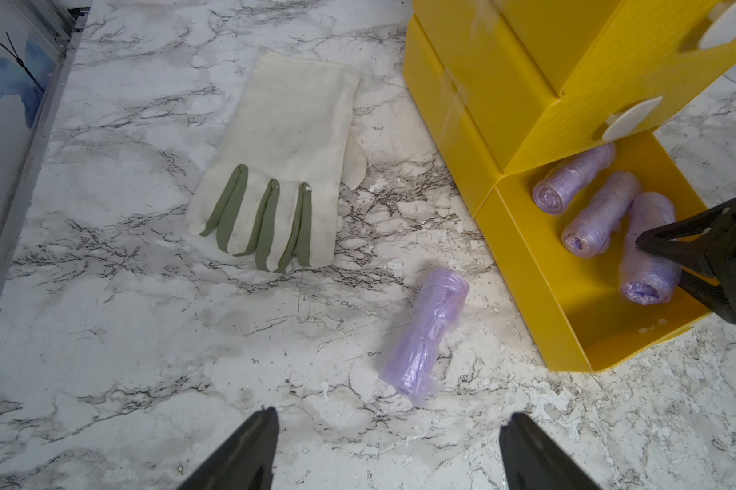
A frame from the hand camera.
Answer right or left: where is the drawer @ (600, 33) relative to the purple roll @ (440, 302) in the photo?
Right.
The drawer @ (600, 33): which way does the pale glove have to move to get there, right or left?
Right.
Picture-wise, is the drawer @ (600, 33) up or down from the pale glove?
Up.
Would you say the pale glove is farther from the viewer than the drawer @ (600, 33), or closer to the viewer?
Farther.
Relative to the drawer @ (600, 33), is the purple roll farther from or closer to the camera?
Farther.
